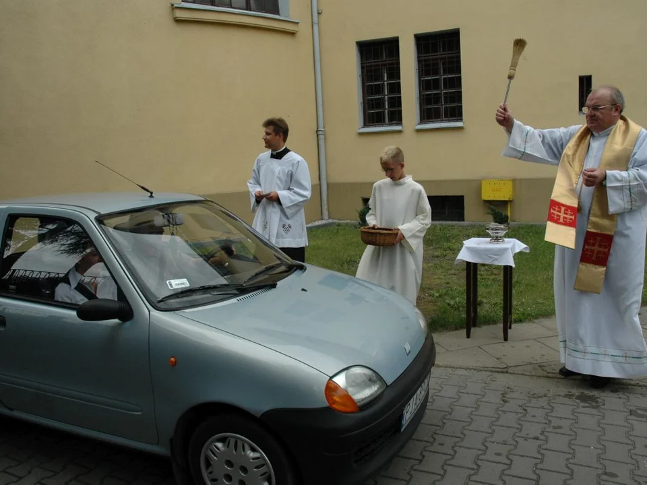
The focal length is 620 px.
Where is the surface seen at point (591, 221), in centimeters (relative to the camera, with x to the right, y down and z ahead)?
(195, -15, 458)

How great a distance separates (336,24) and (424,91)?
233cm

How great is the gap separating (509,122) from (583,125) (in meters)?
0.55

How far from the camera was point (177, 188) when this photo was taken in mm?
11000

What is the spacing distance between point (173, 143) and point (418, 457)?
8.37 meters

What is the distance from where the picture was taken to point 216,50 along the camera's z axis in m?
11.3

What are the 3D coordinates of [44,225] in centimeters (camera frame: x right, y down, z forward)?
(-172, -10, 382)

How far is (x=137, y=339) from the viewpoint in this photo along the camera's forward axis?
3.25 meters

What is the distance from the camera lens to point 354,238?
1150cm

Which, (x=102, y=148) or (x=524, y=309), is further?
(x=102, y=148)

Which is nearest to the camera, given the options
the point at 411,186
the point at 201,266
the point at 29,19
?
the point at 201,266

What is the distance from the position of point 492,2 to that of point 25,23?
26.6 feet

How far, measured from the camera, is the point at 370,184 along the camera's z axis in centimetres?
1319

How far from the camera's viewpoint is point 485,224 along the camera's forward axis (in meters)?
12.1

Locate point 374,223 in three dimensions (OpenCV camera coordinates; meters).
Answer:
(0.49, -0.18, 6.06)

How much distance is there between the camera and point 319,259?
9656 mm

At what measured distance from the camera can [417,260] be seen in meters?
5.95

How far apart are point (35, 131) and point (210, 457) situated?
7972mm

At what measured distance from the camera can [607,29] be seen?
11.0 metres

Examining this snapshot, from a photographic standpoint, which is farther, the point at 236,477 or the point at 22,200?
the point at 22,200

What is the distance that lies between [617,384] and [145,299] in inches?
142

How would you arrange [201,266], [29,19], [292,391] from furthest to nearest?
[29,19]
[201,266]
[292,391]

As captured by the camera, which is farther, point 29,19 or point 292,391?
point 29,19
